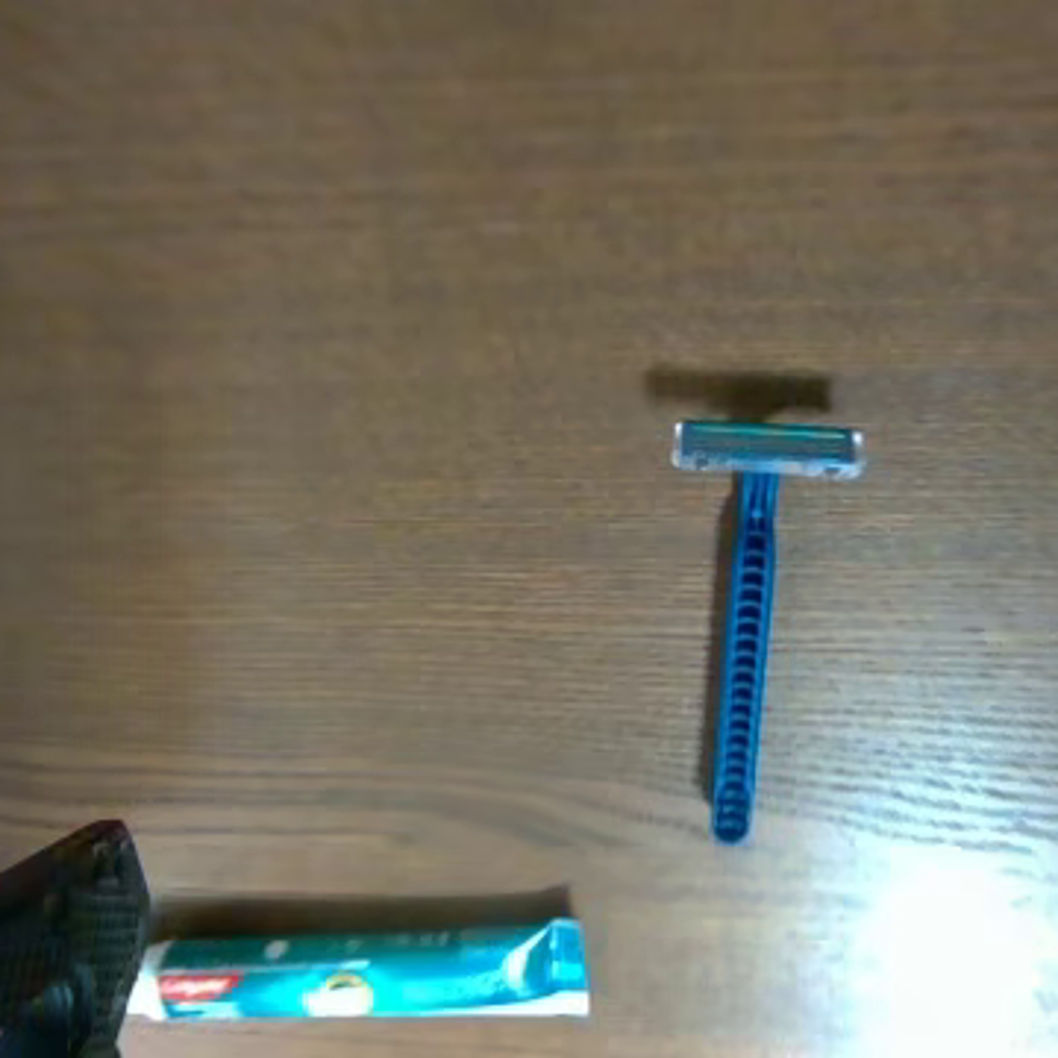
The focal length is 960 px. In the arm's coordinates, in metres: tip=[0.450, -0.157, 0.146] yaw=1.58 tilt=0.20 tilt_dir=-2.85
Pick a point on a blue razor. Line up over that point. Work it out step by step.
Blue razor: at (756, 451)
Where the gripper would land: (638, 518)
Error right in the picture ≈ 0.027 m
Error up in the picture ≈ 0.021 m
Picture right, in the arm's axes = (cos(yaw), sin(yaw)) = (cos(1.58), sin(1.58)) = (-0.009, 1.000)
Picture up, in the arm's axes = (-sin(yaw), cos(yaw)) = (-1.000, -0.009)
Move = error right × picture right + error up × picture up = 0.027 × (-0.009, 1.000) + 0.021 × (-1.000, -0.009) = (-0.021, 0.027) m
New position = tip + move = (0.450, -0.157) + (-0.021, 0.027) = (0.429, -0.130) m
Length of the move = √((-0.021)² + 0.027²) = 0.034 m
Lined up to begin with (within 0.02 m)? 0.034 ≥ 0.02, so no
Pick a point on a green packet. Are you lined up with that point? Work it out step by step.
Green packet: at (501, 971)
Where the gripper would land: (638, 518)
Error right in the picture ≈ -0.038 m
Error up in the picture ≈ -0.132 m
Picture right, in the arm's axes = (cos(yaw), sin(yaw)) = (cos(1.58), sin(1.58)) = (-0.009, 1.000)
Picture up, in the arm's axes = (-sin(yaw), cos(yaw)) = (-1.000, -0.009)
Move = error right × picture right + error up × picture up = -0.038 × (-0.009, 1.000) + (-0.132) × (-1.000, -0.009) = (0.132, -0.037) m
New position = tip + move = (0.450, -0.157) + (0.132, -0.037) = (0.582, -0.194) m
Length of the move = √(0.132² + (-0.037)²) = 0.137 m
Lined up (within 0.02 m)? 0.137 ≥ 0.02, so no
